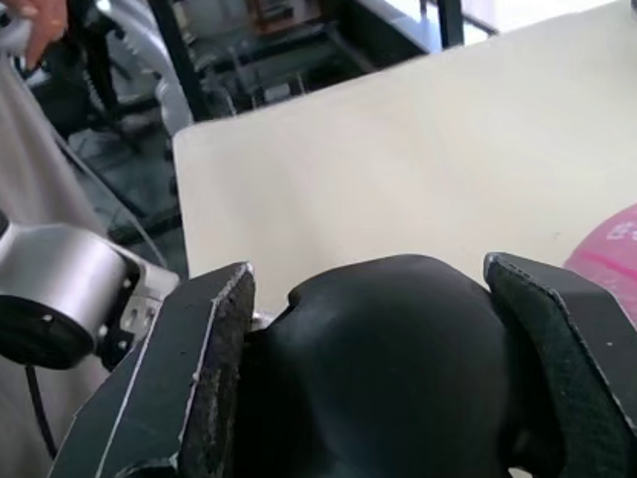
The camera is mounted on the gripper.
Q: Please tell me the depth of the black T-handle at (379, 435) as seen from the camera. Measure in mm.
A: 71 mm
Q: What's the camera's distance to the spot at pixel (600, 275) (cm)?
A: 30 cm
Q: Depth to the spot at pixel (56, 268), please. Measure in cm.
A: 34 cm
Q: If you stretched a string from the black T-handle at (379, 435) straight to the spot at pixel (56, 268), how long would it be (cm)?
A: 31 cm
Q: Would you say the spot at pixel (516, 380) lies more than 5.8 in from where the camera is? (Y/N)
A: N
